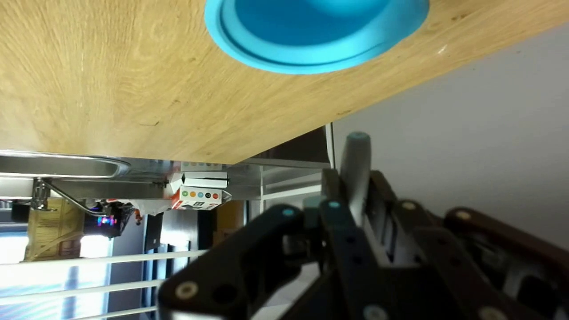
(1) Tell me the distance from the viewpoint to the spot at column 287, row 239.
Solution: 11.4 cm.
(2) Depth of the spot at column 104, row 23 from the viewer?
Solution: 26.5 cm.
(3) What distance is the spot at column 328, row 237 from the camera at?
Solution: 10.0 cm.
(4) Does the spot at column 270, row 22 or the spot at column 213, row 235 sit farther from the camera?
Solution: The spot at column 213, row 235.
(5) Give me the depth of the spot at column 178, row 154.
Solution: 72.7 cm.
